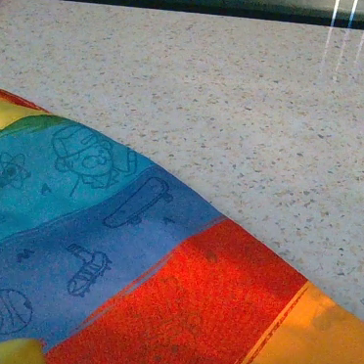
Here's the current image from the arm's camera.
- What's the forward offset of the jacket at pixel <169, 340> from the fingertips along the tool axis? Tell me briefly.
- Estimated 4.8 cm.
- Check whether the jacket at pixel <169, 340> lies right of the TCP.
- no
